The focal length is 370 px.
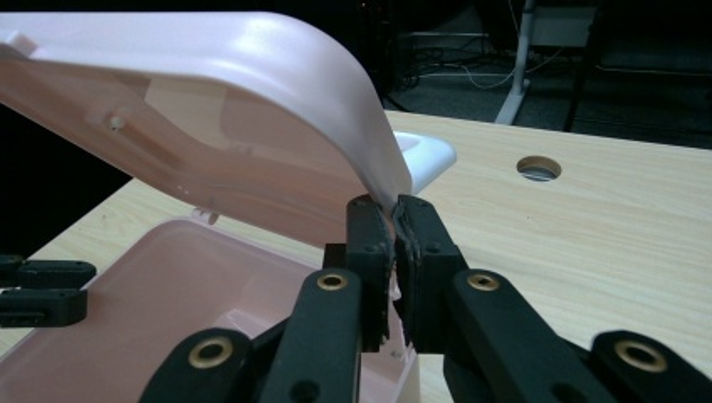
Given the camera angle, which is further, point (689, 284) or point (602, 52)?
point (602, 52)

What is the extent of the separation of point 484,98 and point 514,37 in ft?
1.25

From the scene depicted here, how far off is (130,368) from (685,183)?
0.55 meters

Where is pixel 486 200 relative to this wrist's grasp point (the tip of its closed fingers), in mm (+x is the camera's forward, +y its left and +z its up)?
(301, -139, 7)

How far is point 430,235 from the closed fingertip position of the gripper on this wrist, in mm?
31

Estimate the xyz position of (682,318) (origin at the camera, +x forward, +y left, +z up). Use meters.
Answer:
(0.287, -0.259, -0.093)

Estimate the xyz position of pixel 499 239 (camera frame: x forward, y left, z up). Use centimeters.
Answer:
(37.1, -14.7, -3.9)

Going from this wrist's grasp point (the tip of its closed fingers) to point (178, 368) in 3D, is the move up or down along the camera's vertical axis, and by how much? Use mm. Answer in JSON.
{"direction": "down", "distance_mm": 17}

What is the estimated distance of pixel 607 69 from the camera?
1.01m

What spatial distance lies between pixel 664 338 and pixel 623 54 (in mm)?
1022

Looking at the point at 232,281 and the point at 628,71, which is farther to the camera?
the point at 628,71

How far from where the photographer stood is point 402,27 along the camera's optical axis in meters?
1.90

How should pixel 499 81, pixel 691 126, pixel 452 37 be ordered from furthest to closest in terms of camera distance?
pixel 452 37 > pixel 499 81 > pixel 691 126

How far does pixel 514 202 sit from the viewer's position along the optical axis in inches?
15.88

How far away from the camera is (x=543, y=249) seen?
1.160ft

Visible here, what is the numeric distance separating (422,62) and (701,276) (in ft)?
6.48

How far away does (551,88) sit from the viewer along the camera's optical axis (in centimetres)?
166.7

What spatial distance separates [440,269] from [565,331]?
0.28 meters

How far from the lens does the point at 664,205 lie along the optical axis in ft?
1.21

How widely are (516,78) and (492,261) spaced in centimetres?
148.4

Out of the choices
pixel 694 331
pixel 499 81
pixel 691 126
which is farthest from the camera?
pixel 499 81

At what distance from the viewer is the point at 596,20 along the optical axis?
1038mm

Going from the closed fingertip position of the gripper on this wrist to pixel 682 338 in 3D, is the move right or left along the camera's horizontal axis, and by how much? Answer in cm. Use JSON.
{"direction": "right", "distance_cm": 24.1}

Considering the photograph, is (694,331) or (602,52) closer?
(694,331)

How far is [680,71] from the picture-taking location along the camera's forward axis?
92.6 centimetres

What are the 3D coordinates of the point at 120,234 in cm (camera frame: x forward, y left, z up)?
(47.4, 30.8, -4.3)

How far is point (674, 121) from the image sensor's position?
135.2 cm
